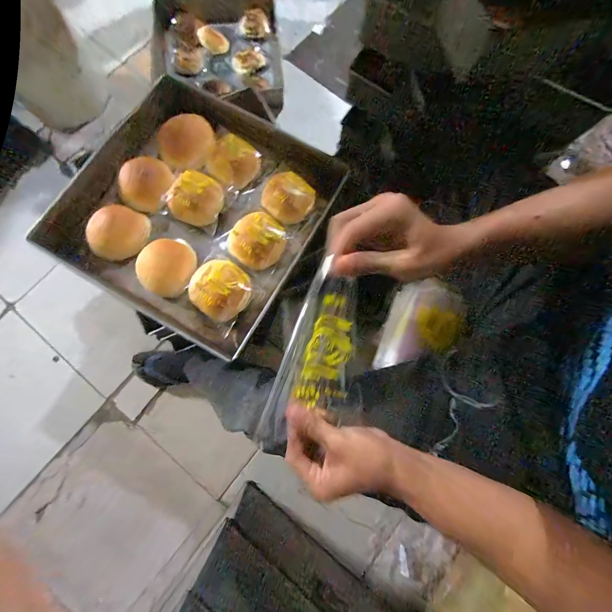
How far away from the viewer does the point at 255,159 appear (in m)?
0.546

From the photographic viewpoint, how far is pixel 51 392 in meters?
0.953

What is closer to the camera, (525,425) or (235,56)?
(525,425)

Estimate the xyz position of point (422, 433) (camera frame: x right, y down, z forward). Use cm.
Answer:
(14.0, 15.4, 34.1)

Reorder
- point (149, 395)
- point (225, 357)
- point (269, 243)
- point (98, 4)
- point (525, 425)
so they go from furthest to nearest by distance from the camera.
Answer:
1. point (98, 4)
2. point (149, 395)
3. point (269, 243)
4. point (225, 357)
5. point (525, 425)

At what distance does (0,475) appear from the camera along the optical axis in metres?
0.795

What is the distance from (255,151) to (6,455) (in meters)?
1.105

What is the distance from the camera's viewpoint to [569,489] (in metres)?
0.275

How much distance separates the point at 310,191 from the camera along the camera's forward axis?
0.527 m

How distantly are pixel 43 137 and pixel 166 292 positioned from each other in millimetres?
921

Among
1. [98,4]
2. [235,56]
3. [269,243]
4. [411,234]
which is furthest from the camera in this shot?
[98,4]

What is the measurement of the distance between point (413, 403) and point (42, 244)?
635 mm

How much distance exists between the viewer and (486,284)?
0.363m

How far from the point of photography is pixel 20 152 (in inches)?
34.50

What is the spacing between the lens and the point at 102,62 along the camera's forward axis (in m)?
1.068

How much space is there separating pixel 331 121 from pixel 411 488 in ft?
3.387

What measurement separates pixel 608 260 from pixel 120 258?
0.691 metres

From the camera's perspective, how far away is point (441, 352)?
0.385m

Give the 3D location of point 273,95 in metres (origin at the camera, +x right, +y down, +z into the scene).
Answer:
(-0.108, -0.697, 0.936)

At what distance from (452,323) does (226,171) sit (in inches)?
18.37

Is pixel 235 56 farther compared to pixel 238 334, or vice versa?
pixel 235 56

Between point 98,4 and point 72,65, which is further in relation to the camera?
point 98,4

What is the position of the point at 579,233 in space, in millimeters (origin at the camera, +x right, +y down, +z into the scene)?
(284, -75, 294)
